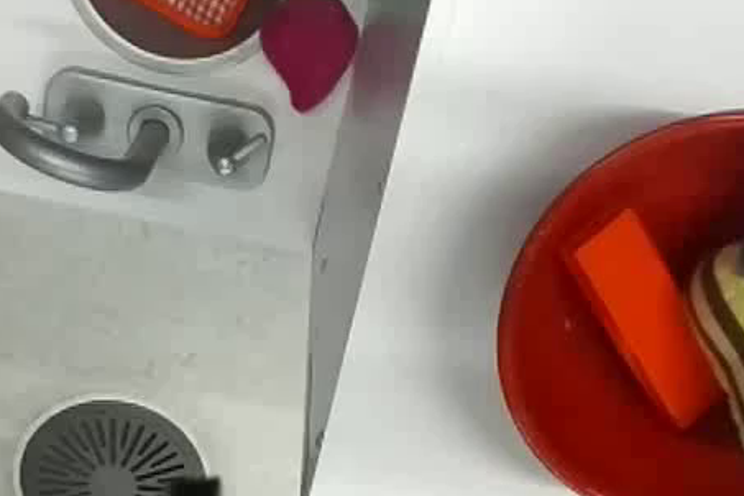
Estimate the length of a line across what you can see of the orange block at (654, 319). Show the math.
Real size ≈ 3.2 cm
Edges: (615, 342), (685, 302)
Apparent size = sqrt((685 - 615)^2 + (342 - 302)^2) = 81 px
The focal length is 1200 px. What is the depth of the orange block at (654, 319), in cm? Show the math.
Depth = focal length * real size / apparent size = 1200 * 3.2 / 81 = 47.4 cm
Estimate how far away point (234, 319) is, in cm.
140.9
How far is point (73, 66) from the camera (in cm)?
82.2
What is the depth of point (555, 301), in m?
0.469
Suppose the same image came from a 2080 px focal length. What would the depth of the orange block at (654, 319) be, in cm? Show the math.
Depth = focal length * real size / apparent size = 2080 * 3.2 / 81 = 82.2 cm
